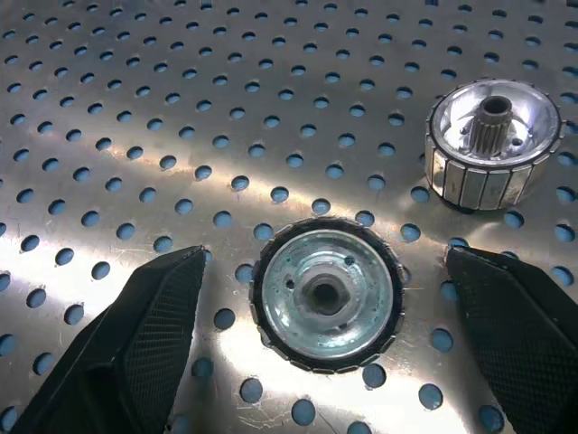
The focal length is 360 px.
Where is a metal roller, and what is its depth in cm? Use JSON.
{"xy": [494, 131], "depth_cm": 10.1}
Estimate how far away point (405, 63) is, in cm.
15.6
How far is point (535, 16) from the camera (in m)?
0.167
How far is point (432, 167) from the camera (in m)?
0.116
